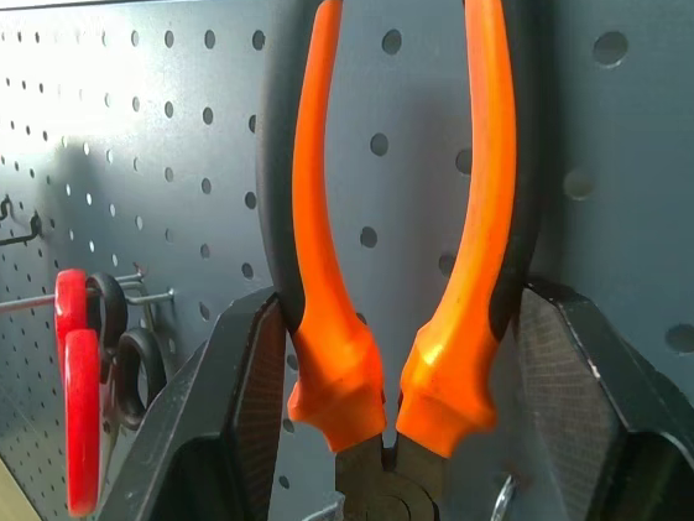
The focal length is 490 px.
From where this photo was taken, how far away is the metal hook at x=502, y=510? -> Approximately 0.112 meters
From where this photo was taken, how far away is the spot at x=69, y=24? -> Approximately 0.219 meters
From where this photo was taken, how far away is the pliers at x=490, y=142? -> Approximately 0.083 meters
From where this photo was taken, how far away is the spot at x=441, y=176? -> Approximately 0.114 meters
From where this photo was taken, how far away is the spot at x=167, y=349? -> Approximately 0.210 meters
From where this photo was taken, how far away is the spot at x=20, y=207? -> Approximately 0.301 meters
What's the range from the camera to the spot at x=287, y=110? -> Approximately 0.080 meters
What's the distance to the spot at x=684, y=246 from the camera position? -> Approximately 0.089 meters
